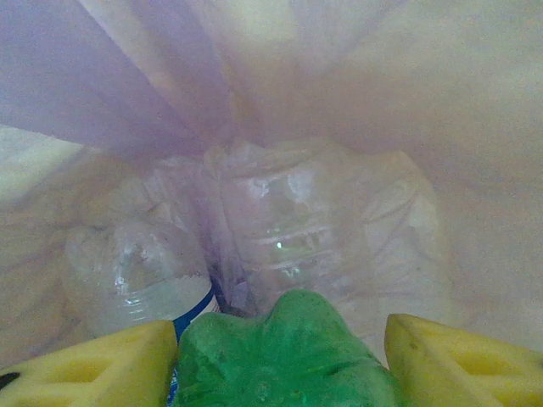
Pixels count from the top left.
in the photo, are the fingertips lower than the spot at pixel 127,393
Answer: No.
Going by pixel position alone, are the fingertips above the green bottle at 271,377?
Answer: Yes.
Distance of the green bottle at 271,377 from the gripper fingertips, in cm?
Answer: 1.7cm.
